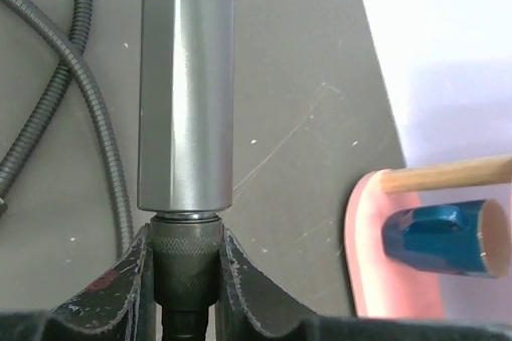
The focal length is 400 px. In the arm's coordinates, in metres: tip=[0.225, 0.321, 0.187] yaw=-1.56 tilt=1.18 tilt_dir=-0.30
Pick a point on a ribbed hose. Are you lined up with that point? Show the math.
Ribbed hose: at (61, 45)
Going straight down, the gripper lands at: (53, 247)
Offset right in the picture ≈ -0.011 m (measured parallel to the ground, though from here the point appears right of the landing spot)
Offset up in the picture ≈ 0.145 m
Picture right, in the arm's axes = (cos(yaw), sin(yaw)) = (cos(-1.56), sin(-1.56)) = (0.011, -1.000)
Picture up, in the arm's axes = (-sin(yaw), cos(yaw)) = (1.000, 0.011)
Move = offset right · picture right + offset up · picture up = -0.011 · (0.011, -1.000) + 0.145 · (1.000, 0.011) = (0.145, 0.013) m
New position = tip + move = (0.225, 0.321) + (0.145, 0.013) = (0.370, 0.334) m
Distance to move = √(0.145² + 0.013²) = 0.146 m
Lined up (within 0.02 m)? 0.146 ≥ 0.02, so no
